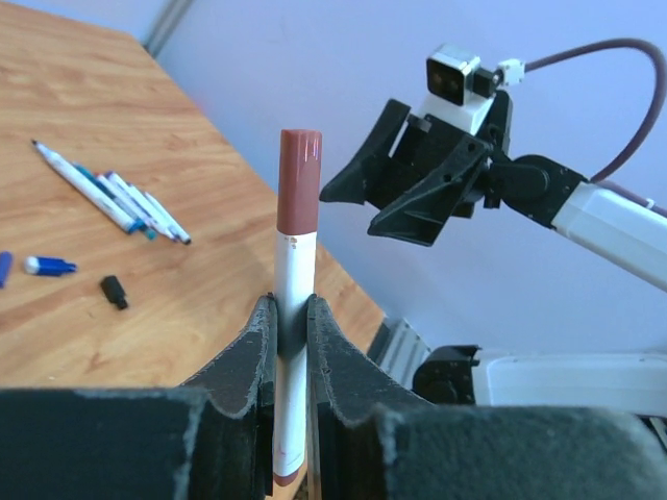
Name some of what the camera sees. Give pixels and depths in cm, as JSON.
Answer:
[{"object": "white brown-capped pen", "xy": [295, 259], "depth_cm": 13.2}]

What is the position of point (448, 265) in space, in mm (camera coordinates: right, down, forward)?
(201, 27, 811)

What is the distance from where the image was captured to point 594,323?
0.762 m

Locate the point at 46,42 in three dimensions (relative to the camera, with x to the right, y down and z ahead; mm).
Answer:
(-397, -288, 592)

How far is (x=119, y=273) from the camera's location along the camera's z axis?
1.398ft

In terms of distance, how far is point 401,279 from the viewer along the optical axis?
33.13 inches

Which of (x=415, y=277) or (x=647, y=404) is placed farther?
(x=415, y=277)

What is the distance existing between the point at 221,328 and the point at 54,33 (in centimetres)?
51.4

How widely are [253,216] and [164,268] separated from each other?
243 millimetres

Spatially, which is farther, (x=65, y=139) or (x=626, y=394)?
(x=65, y=139)

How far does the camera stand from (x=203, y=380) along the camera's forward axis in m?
0.079

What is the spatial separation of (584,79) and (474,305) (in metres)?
0.389

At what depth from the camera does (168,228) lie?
513 millimetres

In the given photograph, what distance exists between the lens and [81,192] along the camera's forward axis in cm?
45.5

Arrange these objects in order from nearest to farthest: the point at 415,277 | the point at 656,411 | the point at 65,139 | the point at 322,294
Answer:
the point at 656,411, the point at 65,139, the point at 322,294, the point at 415,277

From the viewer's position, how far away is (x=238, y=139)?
0.871 m

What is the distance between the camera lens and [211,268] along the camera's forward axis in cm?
53.8

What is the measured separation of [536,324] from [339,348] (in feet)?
2.555
